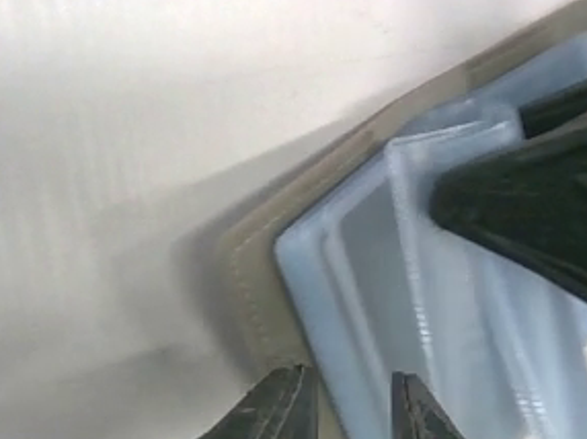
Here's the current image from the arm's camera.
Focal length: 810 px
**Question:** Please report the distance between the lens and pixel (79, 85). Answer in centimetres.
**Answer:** about 17.2 cm

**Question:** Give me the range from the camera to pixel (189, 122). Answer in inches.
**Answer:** about 7.3 in

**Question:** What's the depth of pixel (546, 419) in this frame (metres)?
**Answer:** about 0.228 m

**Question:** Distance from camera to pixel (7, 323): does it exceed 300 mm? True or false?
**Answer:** false

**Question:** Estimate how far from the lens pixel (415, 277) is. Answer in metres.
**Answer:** about 0.206 m

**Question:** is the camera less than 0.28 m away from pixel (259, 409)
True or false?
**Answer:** true

